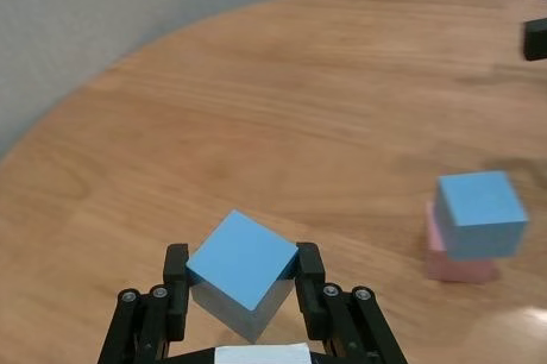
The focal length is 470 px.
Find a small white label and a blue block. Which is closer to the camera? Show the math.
Small white label: pixel (251, 355), depth ≈ 11.8 cm
Blue block: pixel (240, 268), depth ≈ 16.0 cm
Compare the depths: 11.8 < 16.0
Closer: small white label
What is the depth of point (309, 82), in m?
0.394
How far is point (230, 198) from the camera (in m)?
0.324
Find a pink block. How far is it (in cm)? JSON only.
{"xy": [441, 268], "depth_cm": 24.2}
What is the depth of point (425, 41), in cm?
40.0
